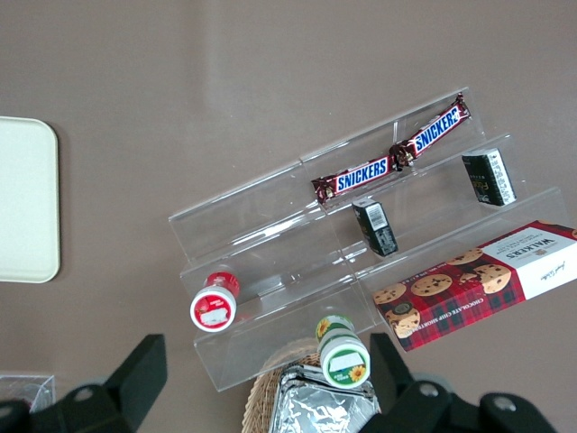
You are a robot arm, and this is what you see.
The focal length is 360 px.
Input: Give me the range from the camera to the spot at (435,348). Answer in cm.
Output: 62.6 centimeters.
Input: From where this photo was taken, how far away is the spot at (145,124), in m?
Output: 0.557 meters.
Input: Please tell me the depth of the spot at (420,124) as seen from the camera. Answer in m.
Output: 0.577 meters.
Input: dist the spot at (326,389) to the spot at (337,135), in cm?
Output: 38.8 centimeters.
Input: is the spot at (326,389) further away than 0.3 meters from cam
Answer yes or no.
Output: Yes.
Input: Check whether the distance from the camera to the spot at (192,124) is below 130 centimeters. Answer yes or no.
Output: Yes.
